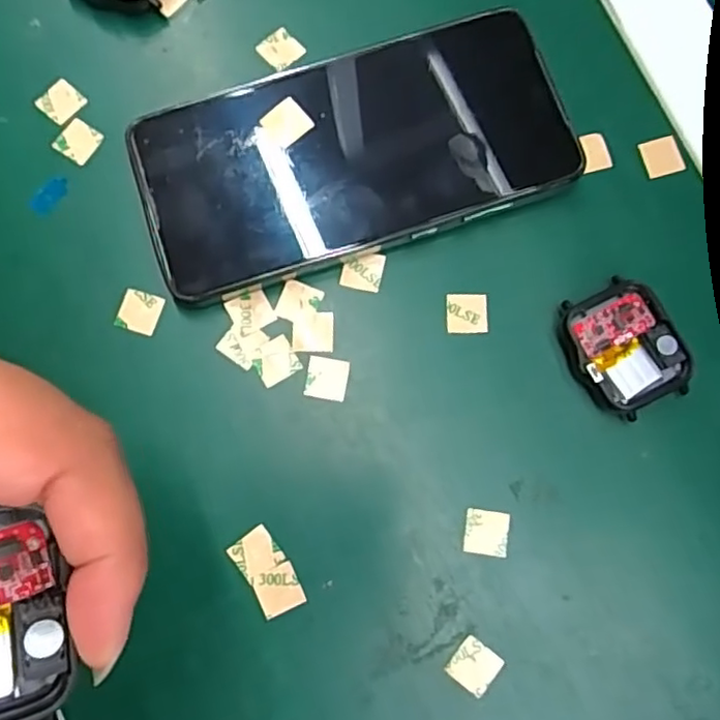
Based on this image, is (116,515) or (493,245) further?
(493,245)

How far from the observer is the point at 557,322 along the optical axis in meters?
0.247

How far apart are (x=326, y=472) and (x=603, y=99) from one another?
186mm

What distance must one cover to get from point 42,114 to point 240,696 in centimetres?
23.4

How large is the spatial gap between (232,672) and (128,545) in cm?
11.9

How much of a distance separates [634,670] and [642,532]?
4.7 centimetres

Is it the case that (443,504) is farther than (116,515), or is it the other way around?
(443,504)

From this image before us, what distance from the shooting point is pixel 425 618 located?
0.230 metres

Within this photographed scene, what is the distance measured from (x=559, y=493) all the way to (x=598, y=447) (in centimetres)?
2.3

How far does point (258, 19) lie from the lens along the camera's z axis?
0.902ft

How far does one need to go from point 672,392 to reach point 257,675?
0.592 feet

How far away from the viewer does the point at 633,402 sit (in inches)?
9.32

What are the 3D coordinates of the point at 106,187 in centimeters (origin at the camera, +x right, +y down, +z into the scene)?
(-10.1, -6.9, 26.1)

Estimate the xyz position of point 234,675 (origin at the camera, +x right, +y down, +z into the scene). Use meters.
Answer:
(-0.043, 0.109, 0.226)

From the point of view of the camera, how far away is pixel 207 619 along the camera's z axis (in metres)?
0.230

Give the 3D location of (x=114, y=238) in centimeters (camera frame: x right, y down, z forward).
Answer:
(-9.6, -4.7, 25.6)

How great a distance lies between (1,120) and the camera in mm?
264

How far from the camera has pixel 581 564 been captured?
234 millimetres

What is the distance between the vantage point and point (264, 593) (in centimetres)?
23.0

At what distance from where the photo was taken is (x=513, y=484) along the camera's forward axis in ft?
0.785

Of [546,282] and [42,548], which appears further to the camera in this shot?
[546,282]
